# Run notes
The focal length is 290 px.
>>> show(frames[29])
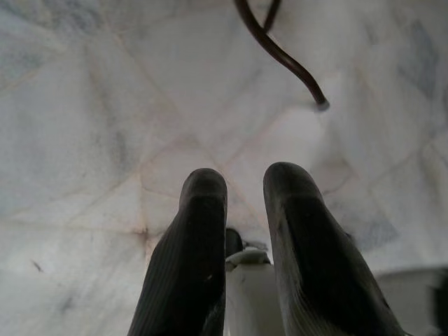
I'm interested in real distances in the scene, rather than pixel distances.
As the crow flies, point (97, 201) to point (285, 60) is 49 cm.
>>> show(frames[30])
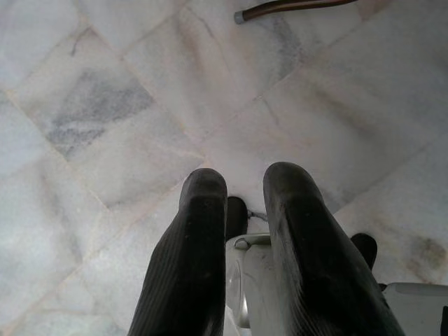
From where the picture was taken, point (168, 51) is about 67 cm away.
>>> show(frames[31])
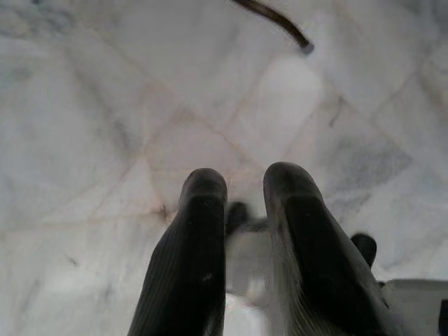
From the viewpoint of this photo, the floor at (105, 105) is 64 cm away.
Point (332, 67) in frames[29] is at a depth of 71 cm.
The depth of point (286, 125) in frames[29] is 66 cm.
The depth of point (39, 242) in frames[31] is 63 cm.
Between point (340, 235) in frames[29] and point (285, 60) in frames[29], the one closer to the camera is point (340, 235) in frames[29].
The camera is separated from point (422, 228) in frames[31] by 67 cm.
